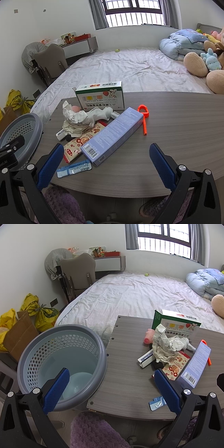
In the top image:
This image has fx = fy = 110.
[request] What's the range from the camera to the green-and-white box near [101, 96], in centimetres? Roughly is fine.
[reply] 28 centimetres.
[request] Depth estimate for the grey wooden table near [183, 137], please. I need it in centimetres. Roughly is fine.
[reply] 20 centimetres.
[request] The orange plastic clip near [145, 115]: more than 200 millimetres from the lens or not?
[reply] Yes.
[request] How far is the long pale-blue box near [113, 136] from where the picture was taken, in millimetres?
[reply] 208 millimetres.
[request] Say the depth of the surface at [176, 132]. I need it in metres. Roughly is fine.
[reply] 0.22 metres.
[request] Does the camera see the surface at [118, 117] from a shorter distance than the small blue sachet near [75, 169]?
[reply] No.
